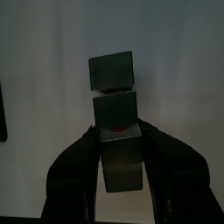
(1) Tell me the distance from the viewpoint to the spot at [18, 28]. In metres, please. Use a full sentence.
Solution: The camera sees the spot at [18, 28] at a depth of 0.180 m.
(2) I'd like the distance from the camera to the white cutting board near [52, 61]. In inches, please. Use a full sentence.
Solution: Seen from the camera, the white cutting board near [52, 61] lies at a depth of 7.1 in.
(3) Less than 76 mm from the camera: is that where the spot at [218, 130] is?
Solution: no
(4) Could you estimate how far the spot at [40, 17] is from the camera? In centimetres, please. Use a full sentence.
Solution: Looking through the camera, the spot at [40, 17] is about 17.5 cm away.
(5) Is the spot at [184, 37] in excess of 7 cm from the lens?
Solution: yes
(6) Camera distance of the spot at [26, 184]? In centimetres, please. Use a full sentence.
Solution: Measured from the camera, the spot at [26, 184] is 21.1 cm away.
